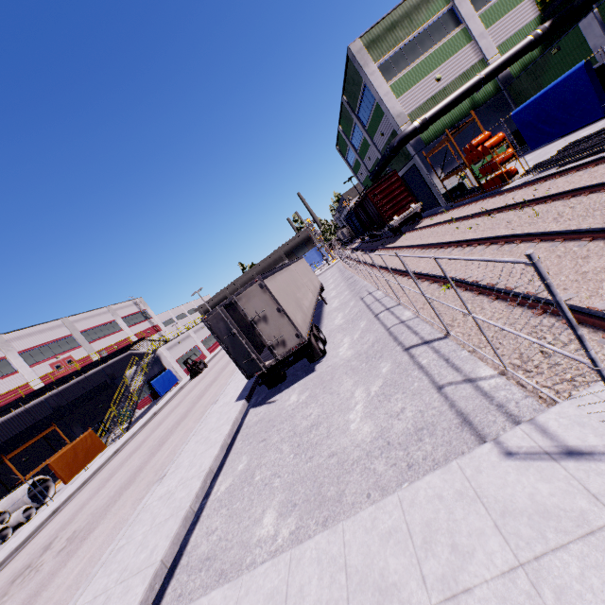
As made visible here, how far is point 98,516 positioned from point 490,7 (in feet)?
130

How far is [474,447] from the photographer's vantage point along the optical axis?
3.95 metres

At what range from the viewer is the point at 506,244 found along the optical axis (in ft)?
29.0

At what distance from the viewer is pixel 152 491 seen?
931 cm

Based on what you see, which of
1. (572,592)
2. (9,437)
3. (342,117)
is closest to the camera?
(572,592)

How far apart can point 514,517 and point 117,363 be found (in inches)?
1865

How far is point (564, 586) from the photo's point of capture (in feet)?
7.21

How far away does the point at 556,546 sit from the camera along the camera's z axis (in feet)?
7.92

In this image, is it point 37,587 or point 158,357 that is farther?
point 158,357

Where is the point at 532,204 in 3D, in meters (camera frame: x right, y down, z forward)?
(7.83, -3.33, 10.29)

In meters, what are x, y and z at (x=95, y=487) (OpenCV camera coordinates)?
(-11.11, 9.94, 16.27)

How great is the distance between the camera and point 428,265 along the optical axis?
12.2 m

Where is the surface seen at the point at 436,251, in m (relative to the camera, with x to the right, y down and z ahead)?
(5.91, -2.23, 13.36)

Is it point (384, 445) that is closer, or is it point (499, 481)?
point (499, 481)

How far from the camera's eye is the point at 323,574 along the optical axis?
3447 mm

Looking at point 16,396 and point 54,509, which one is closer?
point 54,509

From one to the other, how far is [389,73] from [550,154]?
47.2 feet

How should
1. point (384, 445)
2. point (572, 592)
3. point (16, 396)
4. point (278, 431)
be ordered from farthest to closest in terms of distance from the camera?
point (16, 396) → point (278, 431) → point (384, 445) → point (572, 592)

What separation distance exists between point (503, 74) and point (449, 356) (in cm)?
2905

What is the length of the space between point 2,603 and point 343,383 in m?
13.3

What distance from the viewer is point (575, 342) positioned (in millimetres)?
4102

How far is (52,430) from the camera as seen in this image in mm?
29562

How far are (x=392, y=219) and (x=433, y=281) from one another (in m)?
18.1
